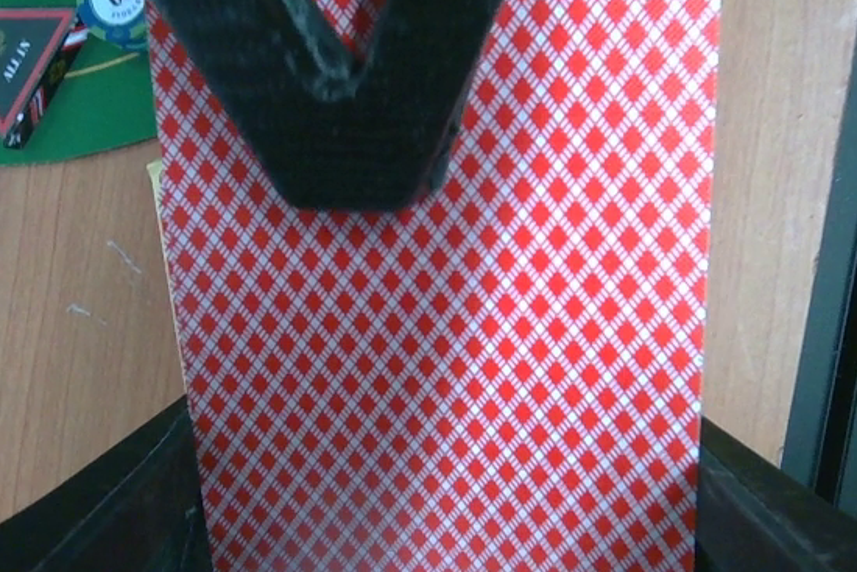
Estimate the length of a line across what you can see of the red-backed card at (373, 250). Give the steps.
True span ≈ 6.3 cm
Endpoints: (169, 250), (708, 250)
Span in the image = 708 - 169 = 539 px
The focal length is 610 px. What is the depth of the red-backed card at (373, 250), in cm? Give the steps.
Distance = focal length * true span / span in the image = 610 * 6.3 / 539 = 7.1 cm
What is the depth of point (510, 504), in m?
0.073
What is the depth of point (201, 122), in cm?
6.9
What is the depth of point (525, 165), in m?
0.067
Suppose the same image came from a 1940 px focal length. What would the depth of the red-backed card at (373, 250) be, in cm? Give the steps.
Distance = focal length * true span / span in the image = 1940 * 6.3 / 539 = 22.7 cm
